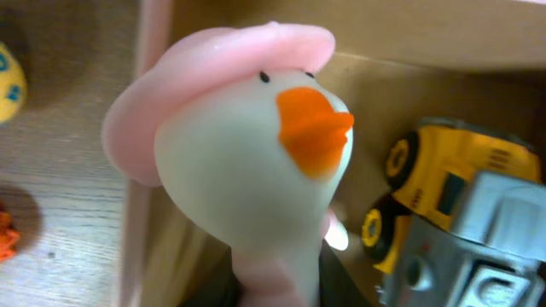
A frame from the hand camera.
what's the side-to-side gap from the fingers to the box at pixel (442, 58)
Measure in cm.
10.3 cm right
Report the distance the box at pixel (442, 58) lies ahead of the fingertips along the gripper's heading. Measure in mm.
103 mm
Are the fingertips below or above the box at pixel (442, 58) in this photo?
below
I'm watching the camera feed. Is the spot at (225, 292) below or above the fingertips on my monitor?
below
